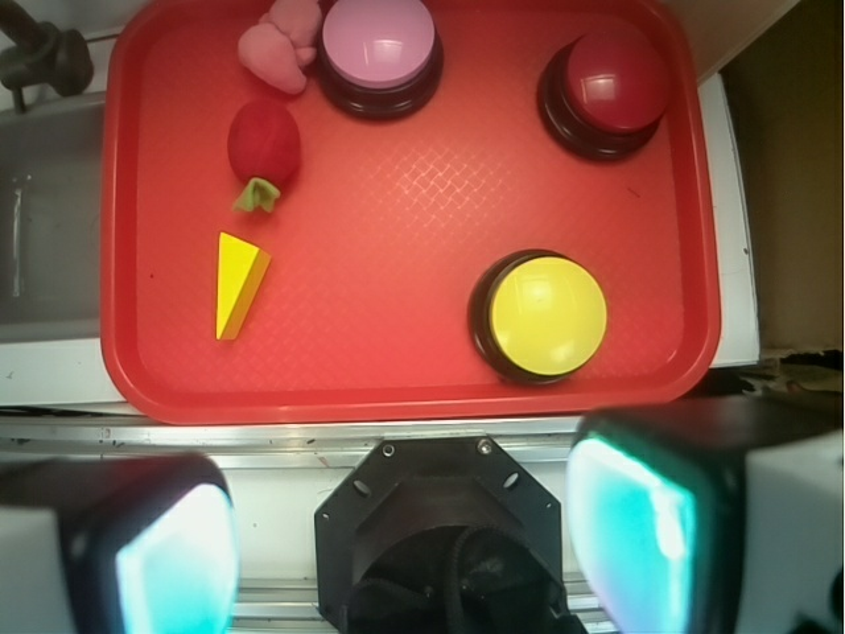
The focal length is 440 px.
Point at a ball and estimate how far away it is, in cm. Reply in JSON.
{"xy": [266, 141], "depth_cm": 24.6}
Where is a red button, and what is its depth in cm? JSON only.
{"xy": [609, 85], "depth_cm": 26.1}
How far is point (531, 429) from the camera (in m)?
0.278
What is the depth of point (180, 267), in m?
0.280
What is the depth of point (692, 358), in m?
0.279
